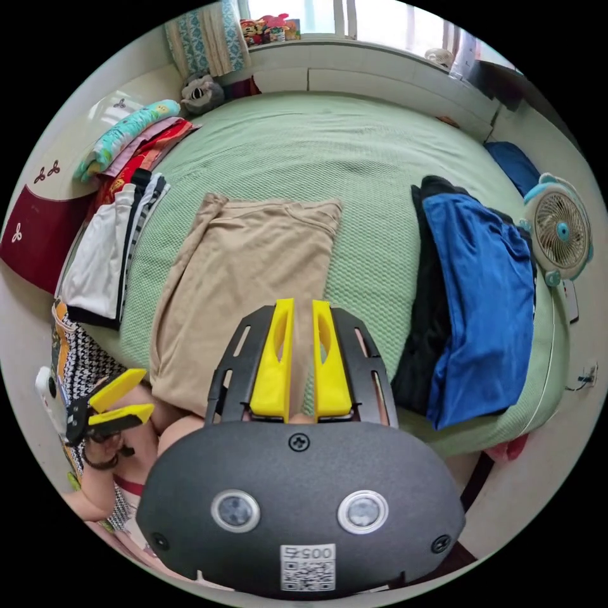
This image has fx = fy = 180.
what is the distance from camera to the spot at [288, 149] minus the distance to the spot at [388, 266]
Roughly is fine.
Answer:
The spot at [288, 149] is farther by 0.10 m.
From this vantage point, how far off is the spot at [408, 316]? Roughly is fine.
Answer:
Depth: 0.23 m.
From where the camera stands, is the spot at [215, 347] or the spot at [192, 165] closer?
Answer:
The spot at [215, 347], it seems.
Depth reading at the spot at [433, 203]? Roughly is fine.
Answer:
The depth is 0.19 m.
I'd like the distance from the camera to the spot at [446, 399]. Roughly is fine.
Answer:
Close to 0.14 m.
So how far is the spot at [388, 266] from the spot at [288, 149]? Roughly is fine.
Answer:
It comes to 0.41 m.
